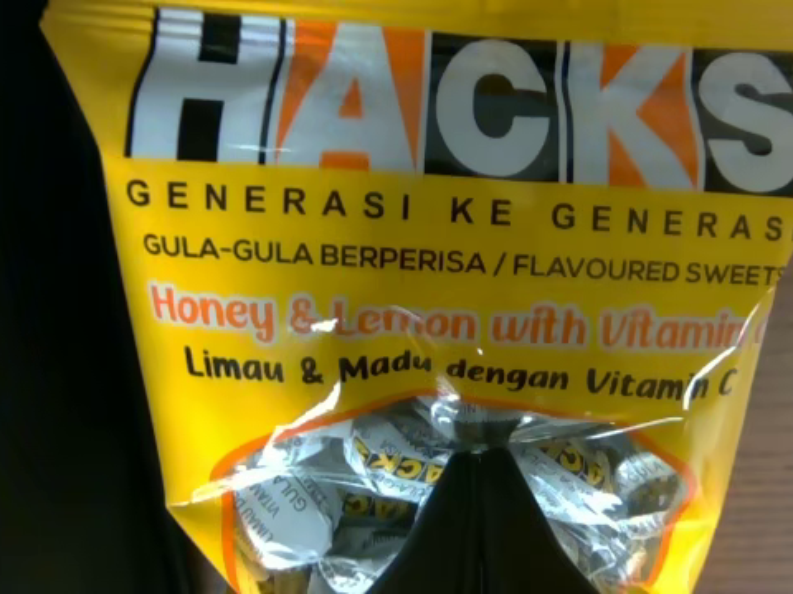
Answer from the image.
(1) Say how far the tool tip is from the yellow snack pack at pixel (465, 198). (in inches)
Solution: 2.1in
